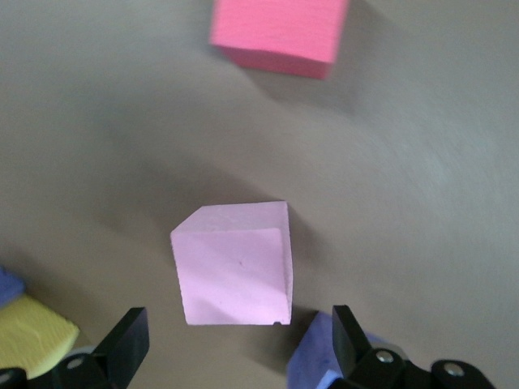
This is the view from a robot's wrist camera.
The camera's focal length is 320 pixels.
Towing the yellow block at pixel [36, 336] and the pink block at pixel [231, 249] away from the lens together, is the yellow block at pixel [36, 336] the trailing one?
No.
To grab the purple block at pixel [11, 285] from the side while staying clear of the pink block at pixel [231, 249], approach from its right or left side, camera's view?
Left.
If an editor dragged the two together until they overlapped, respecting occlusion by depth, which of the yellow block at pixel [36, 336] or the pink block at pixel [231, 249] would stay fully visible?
The pink block.
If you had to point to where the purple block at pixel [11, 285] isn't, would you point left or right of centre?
Right.
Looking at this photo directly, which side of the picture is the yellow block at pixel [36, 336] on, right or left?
Left.
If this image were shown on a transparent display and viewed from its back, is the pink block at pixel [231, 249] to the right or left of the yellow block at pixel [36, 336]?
Left.
